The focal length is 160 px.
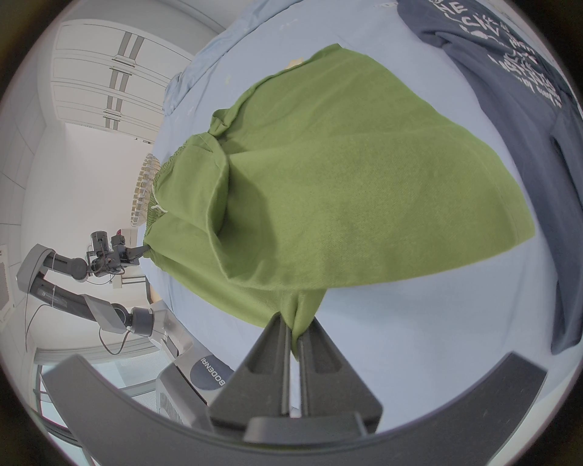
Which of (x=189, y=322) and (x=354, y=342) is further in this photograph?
(x=189, y=322)

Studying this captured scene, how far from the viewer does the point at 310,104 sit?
0.423ft

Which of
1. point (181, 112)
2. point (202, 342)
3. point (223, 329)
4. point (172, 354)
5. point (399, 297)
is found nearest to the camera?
point (399, 297)

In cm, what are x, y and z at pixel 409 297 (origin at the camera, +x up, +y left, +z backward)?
(-4.3, -7.9, -8.5)

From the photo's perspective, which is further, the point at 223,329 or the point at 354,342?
the point at 223,329

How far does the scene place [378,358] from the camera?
0.294 ft

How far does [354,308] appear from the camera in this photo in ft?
0.342

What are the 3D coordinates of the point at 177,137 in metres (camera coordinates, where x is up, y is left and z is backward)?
(0.326, 0.385, -0.410)

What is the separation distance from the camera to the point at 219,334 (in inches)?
7.77

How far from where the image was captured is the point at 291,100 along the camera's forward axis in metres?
0.139

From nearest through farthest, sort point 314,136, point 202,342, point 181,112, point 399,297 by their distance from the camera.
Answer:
point 399,297
point 314,136
point 202,342
point 181,112

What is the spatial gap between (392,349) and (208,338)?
267mm

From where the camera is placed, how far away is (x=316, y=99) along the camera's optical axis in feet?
0.410

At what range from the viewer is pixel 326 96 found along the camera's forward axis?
0.119 metres

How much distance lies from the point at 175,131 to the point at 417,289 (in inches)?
30.88

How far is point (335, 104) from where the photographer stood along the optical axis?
0.382 feet

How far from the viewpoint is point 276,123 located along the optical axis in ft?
0.498

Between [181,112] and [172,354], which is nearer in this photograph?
[172,354]

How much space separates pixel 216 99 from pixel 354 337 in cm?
48.0

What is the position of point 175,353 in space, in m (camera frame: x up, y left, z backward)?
(-0.287, 0.274, -0.261)

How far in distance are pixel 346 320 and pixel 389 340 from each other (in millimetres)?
36

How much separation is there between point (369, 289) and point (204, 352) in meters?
0.305

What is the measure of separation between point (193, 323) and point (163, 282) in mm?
200
